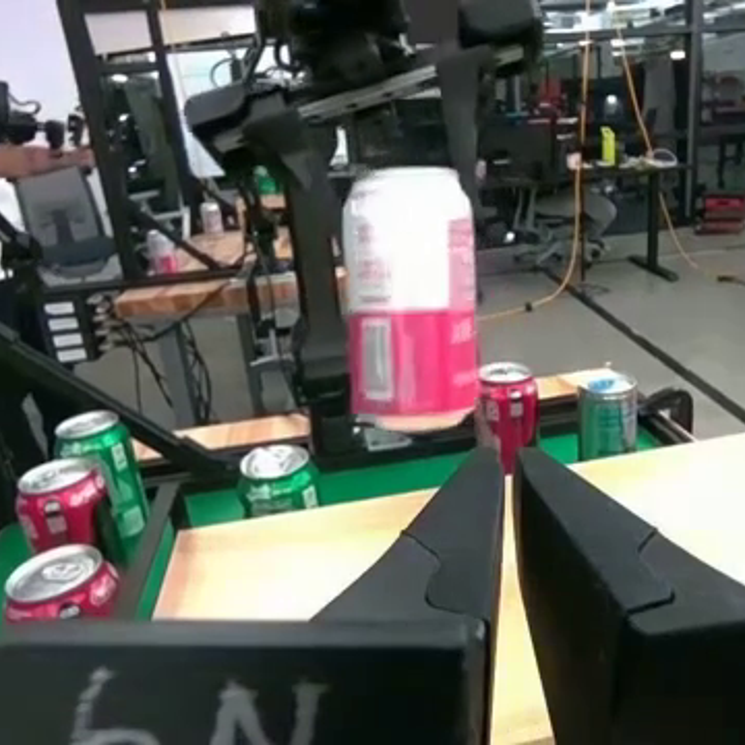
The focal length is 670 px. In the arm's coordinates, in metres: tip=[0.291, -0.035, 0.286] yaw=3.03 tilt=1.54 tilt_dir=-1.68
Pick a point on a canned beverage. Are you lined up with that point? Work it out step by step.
Canned beverage: at (410, 301)
Spot straight below the gripper: below the image
Error right in the image ≈ -0.028 m
Error up in the image ≈ 0.187 m
Image right, in the arm's axes = (cos(yaw), sin(yaw)) = (cos(3.03), sin(3.03)) = (-0.994, 0.111)
Image up, in the arm's axes = (-sin(yaw), cos(yaw)) = (-0.111, -0.994)
Move = error right * image right + error up * image up = -0.028 * (-0.994, 0.111) + 0.187 * (-0.111, -0.994) = (0.007, -0.189) m
New position = tip + move = (0.291, -0.035) + (0.007, -0.189) = (0.298, -0.224) m
Length of the move = sqrt(0.007^2 + (-0.189)^2) = 0.189 m
Lined up (within 0.02 m)? 0.189 >= 0.02, so no
